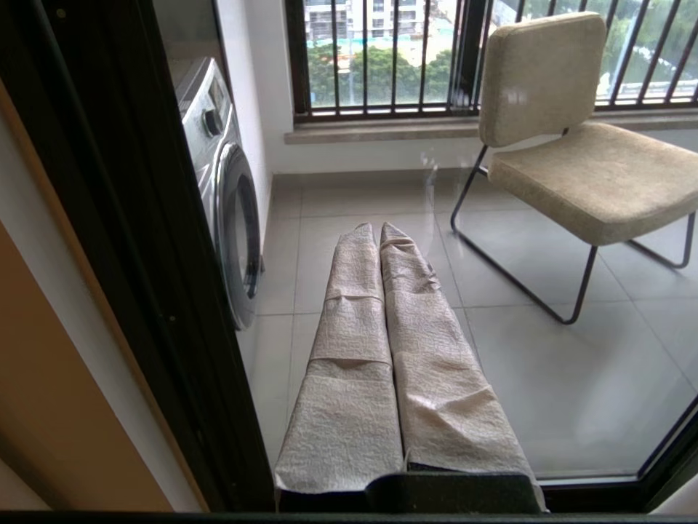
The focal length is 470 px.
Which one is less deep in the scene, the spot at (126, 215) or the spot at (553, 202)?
I'd say the spot at (126, 215).

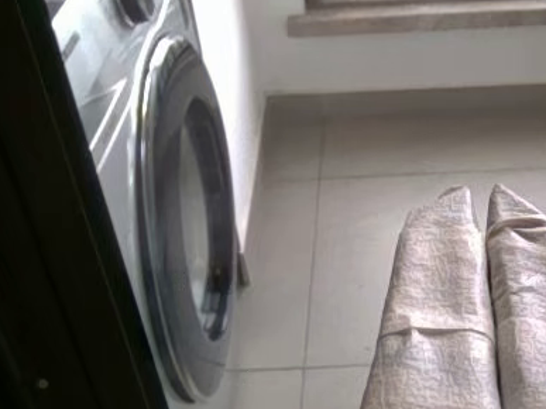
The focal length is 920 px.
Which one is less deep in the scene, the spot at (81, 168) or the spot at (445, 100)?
I'd say the spot at (81, 168).

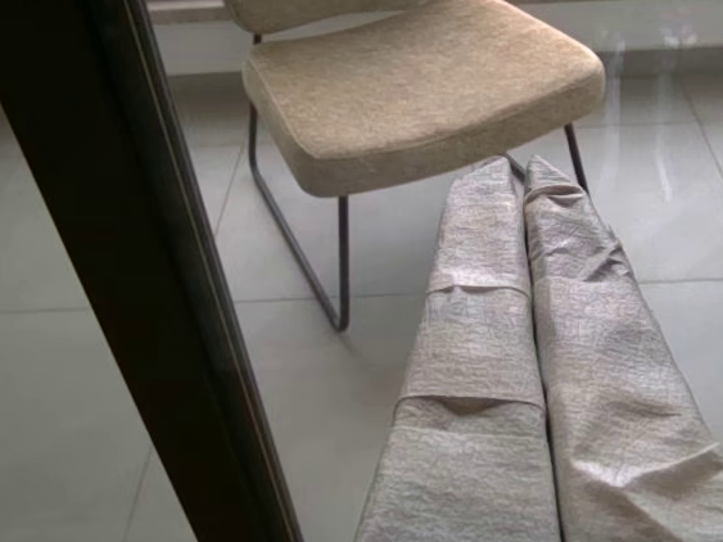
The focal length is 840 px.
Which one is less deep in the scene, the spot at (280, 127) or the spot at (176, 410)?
I'd say the spot at (176, 410).

